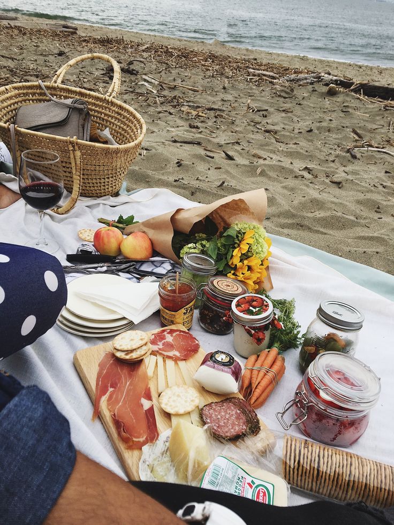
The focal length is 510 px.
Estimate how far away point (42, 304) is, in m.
0.769
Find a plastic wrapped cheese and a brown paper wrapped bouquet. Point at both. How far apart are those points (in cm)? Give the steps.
Plastic wrapped cheese: at (245, 481), depth ≈ 68.5 cm
Brown paper wrapped bouquet: at (218, 236), depth ≈ 110.6 cm
Difference across the image ≈ 35.1 cm
Depth difference = 110.6 − 68.5 = 42.1 cm
Total distance = √(difference across the image² + depth difference²) = √(35.1² + 42.1²) = 54.8 cm
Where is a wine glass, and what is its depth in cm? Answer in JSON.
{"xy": [41, 189], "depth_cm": 109.4}
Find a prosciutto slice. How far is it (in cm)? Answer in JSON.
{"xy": [126, 400], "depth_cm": 77.6}
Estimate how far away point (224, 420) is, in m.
0.753
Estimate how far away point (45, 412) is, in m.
0.605
